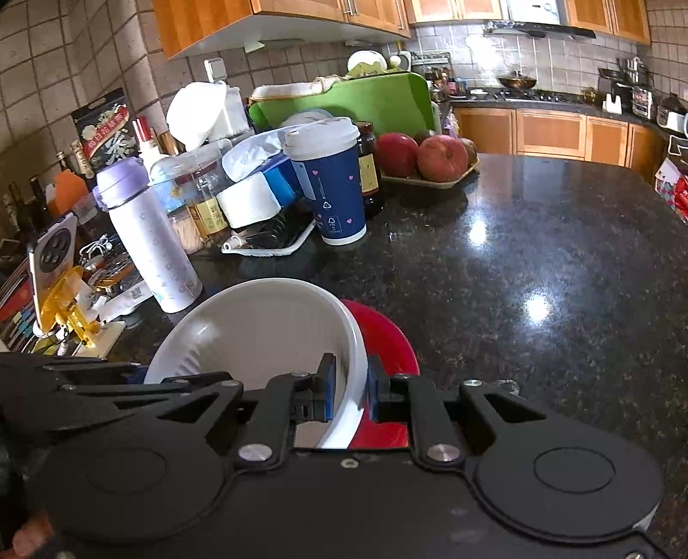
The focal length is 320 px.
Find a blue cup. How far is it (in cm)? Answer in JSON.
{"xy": [330, 177], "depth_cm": 33.5}
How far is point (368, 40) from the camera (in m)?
1.734
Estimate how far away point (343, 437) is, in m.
0.101
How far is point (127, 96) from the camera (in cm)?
66.7
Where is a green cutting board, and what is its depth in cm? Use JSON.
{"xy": [395, 101], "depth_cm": 55.7}
